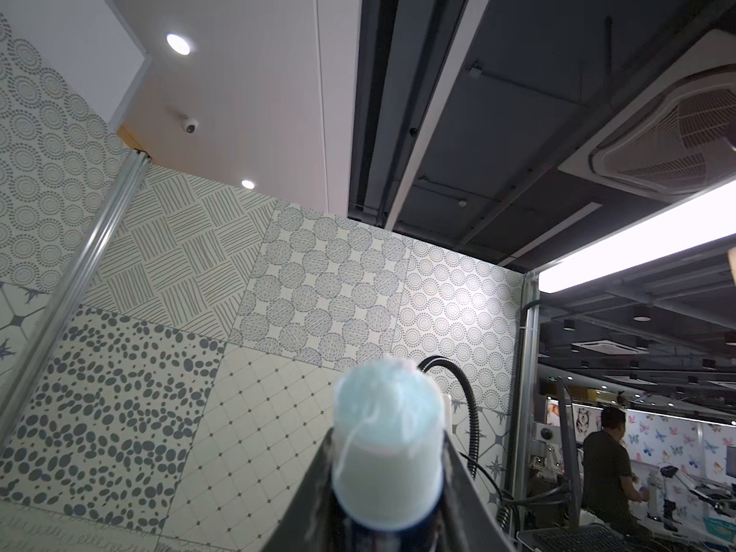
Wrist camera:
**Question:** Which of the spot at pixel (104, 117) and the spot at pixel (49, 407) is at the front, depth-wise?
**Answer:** The spot at pixel (49, 407), by the look of it.

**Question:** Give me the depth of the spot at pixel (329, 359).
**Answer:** Close to 0.714 m.

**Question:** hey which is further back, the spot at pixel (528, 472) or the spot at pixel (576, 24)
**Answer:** I'd go with the spot at pixel (576, 24).

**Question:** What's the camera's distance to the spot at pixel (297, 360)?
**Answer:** About 0.707 m from the camera.

